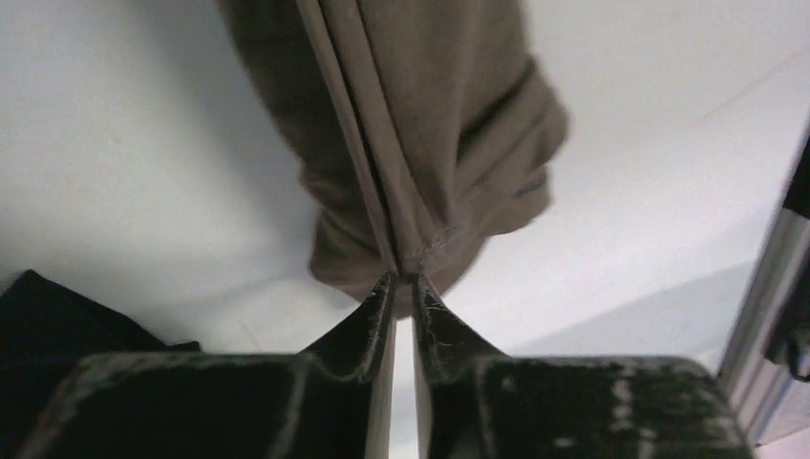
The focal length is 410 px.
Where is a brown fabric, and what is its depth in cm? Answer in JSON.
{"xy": [417, 112], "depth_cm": 13.1}
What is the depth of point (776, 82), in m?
0.20
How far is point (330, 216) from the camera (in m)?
0.16
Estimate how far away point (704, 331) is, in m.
0.31
